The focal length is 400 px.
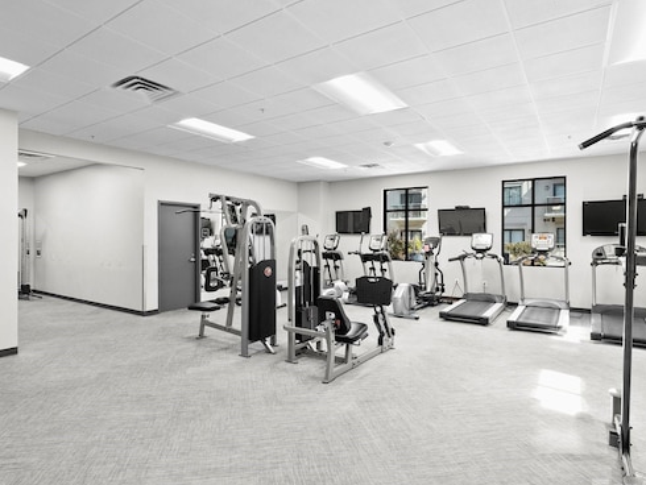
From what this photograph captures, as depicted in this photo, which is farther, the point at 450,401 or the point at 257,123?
the point at 257,123

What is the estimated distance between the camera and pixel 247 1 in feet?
8.68

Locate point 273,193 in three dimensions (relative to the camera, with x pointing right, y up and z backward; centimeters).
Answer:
(-134, 133, -1058)

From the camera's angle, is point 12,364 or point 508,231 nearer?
point 12,364

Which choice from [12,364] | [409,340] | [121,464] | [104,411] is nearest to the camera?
[121,464]

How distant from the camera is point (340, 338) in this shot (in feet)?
14.3

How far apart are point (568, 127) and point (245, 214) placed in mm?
4759

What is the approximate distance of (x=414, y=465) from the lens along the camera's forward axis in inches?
103

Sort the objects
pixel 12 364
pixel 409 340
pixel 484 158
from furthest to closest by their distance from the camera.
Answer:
pixel 484 158 → pixel 409 340 → pixel 12 364

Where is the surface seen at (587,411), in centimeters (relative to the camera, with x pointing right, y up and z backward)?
(223, -143, -348)

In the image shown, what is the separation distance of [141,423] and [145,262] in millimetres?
4743

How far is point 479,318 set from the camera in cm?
680

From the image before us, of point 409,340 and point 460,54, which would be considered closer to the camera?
point 460,54

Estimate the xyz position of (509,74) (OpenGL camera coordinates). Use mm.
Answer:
(1805, 1637, -3943)

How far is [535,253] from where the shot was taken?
26.3ft

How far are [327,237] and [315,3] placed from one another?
7646mm

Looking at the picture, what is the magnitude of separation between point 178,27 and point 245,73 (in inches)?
36.3

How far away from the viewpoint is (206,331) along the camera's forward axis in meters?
6.18

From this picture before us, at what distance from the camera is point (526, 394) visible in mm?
3858

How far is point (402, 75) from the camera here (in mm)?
3943

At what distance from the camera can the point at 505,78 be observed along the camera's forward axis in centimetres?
404

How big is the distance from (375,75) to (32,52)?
10.1ft

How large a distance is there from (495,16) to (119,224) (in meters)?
7.32
